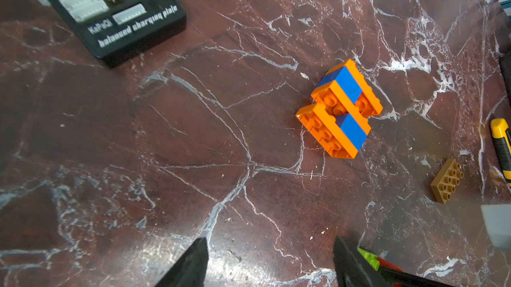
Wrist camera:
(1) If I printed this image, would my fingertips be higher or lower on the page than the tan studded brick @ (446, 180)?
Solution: lower
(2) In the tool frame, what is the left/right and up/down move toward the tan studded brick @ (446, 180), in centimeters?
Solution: right by 26.3 centimeters and down by 9.5 centimeters
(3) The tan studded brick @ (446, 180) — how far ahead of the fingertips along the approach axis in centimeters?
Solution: approx. 16.4 centimeters
